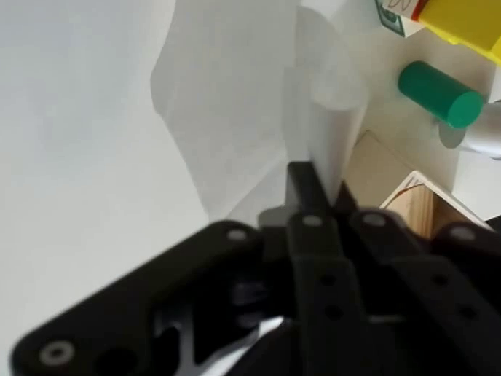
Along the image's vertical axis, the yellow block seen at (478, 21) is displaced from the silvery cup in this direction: up.
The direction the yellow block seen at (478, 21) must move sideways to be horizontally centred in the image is left.
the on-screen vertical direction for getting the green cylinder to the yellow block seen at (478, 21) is up
